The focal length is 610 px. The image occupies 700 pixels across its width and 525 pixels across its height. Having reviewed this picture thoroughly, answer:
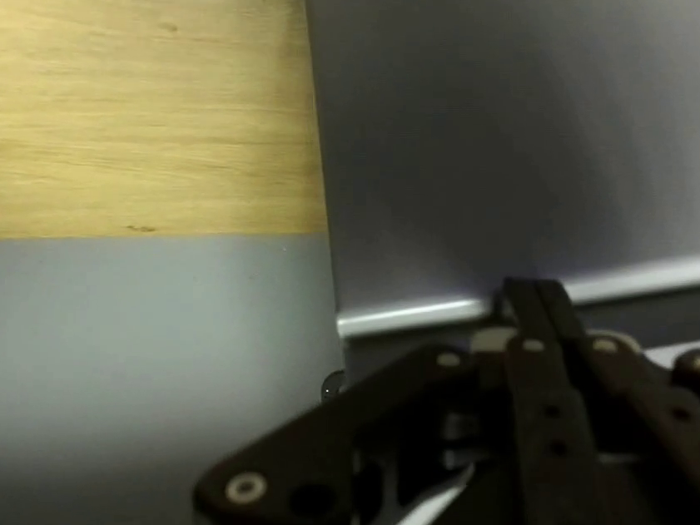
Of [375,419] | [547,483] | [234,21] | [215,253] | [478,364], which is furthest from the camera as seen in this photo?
[215,253]

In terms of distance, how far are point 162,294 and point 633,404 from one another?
621 millimetres

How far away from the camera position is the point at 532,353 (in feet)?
0.400

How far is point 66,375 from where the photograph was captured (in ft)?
2.068

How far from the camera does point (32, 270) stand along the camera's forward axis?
66.9 centimetres

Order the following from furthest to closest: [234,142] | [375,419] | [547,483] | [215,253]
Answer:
[215,253] > [234,142] > [375,419] > [547,483]

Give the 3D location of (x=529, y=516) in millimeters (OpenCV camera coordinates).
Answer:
(22, 31, 72)

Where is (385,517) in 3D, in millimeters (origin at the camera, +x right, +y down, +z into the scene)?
(7, 46, 109)

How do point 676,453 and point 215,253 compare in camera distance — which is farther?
point 215,253

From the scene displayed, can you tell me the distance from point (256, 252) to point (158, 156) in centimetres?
15.7

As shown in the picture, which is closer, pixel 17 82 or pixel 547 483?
pixel 547 483

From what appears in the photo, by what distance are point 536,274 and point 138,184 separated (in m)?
0.523

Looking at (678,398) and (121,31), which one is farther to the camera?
(121,31)

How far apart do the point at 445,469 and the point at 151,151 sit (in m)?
0.522

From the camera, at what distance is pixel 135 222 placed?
669 millimetres

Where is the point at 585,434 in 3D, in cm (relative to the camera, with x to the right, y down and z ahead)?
(3.5, 2.6, 8.8)

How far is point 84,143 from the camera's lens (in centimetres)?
56.8

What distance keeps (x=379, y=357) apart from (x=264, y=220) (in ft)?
1.747

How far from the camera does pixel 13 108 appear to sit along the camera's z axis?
53.1 cm

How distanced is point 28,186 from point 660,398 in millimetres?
628

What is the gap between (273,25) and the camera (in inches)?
18.97

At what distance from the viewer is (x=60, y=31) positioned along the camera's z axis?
1.560 ft

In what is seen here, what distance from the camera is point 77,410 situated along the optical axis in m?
0.618
